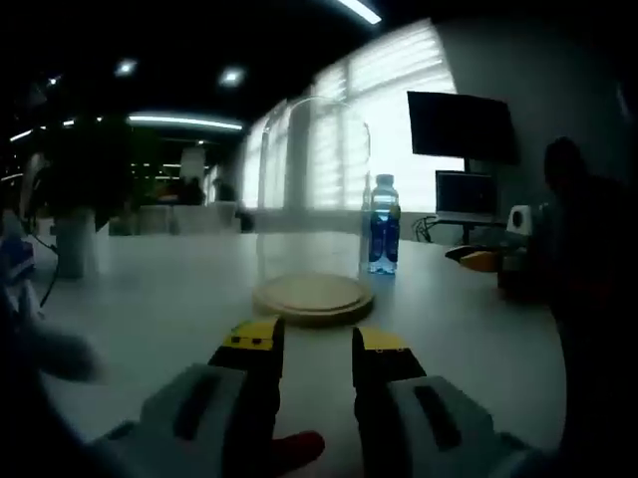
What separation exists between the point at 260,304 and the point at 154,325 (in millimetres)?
153

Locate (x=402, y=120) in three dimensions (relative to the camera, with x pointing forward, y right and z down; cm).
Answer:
(149.2, 63.7, -94.1)

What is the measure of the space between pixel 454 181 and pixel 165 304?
1292 millimetres

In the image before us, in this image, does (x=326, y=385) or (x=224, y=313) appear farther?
(x=224, y=313)

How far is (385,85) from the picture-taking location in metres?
1.55

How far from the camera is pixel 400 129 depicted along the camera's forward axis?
4.987 feet

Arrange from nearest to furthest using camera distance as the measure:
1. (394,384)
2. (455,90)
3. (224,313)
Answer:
(394,384) < (224,313) < (455,90)

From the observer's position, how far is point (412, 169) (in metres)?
1.49

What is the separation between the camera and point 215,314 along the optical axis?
0.808 feet

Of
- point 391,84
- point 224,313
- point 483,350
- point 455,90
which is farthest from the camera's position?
point 391,84

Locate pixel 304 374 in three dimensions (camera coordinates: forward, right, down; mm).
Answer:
(150, -18, 119)

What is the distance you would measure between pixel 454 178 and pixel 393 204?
2.780ft

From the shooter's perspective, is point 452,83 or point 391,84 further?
point 391,84

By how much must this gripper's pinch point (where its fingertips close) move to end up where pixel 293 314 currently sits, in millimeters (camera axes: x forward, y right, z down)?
(104, -34, 40)

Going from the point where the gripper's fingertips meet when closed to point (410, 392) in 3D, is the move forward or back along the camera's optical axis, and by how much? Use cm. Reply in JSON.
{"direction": "back", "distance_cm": 7.1}

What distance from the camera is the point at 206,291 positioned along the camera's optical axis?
1.053 feet

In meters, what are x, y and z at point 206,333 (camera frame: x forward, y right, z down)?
(0.196, -0.136, 0.113)

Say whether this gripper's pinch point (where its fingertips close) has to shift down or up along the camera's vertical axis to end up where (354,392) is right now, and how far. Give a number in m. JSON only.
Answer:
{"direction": "down", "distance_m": 0.071}

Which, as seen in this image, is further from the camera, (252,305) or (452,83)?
(452,83)

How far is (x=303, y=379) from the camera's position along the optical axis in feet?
0.47

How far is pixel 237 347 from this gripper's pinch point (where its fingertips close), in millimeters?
56

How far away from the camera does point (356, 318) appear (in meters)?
0.26

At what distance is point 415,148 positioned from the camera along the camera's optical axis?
1000 mm

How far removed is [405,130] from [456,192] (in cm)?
78.2

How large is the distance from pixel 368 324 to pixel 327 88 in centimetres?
262.6

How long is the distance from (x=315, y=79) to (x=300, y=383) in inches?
118.23

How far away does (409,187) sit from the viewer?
59.94 inches
